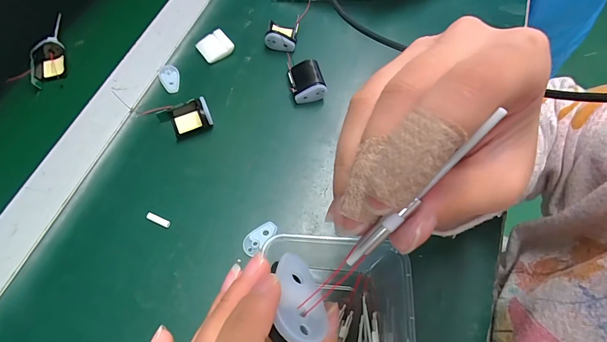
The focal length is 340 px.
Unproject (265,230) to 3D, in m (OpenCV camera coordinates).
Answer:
(-0.035, 0.055, 0.317)

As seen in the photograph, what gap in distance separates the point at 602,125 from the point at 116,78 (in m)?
0.447

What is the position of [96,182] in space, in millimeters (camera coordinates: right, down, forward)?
(-203, 11, 334)

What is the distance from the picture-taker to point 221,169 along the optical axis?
1.145ft

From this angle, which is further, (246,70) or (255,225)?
(246,70)

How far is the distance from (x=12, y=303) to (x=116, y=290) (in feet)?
0.273

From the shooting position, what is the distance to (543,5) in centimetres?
66.0

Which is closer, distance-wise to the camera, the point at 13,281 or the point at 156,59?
the point at 13,281

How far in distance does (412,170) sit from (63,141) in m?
0.381

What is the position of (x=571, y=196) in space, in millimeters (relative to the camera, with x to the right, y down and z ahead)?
(195, 18, 249)

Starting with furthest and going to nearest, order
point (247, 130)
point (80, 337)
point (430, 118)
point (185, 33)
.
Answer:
point (185, 33) → point (247, 130) → point (80, 337) → point (430, 118)

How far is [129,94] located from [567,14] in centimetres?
82.9

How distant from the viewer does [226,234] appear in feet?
1.050

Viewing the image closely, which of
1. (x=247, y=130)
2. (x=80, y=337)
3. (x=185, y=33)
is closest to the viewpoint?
(x=80, y=337)

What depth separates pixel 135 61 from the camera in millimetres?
399

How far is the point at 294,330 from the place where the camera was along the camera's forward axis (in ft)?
0.356

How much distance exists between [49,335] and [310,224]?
0.235 meters

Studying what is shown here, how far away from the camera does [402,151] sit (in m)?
0.088

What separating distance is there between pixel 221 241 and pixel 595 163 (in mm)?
295

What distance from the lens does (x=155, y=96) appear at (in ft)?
1.245

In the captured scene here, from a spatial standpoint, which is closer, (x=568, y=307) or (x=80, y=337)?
(x=568, y=307)

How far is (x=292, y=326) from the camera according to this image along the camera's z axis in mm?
110

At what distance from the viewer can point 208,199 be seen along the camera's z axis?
0.335 metres
